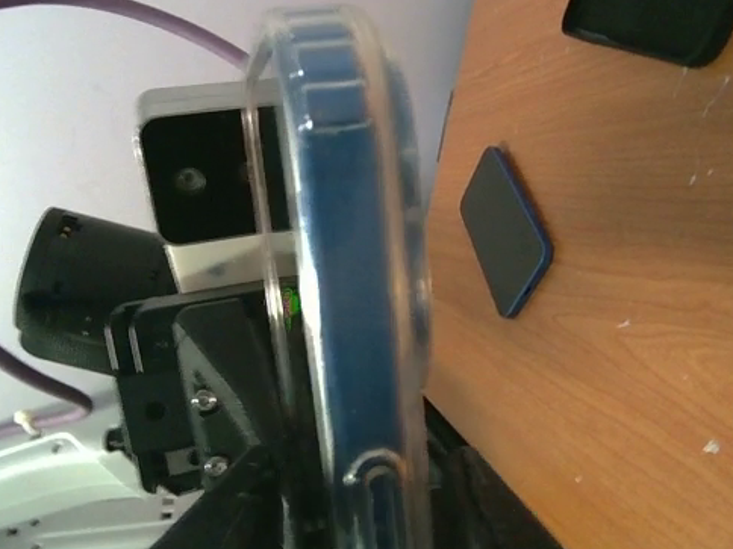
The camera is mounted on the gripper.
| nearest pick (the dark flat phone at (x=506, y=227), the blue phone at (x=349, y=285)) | blue phone |
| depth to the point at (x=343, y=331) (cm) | 7 |
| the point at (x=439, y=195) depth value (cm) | 62 |
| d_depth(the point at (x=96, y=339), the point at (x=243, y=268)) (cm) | 5 |
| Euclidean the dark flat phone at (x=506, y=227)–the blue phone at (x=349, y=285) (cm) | 40 |
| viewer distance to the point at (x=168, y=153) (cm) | 17 |
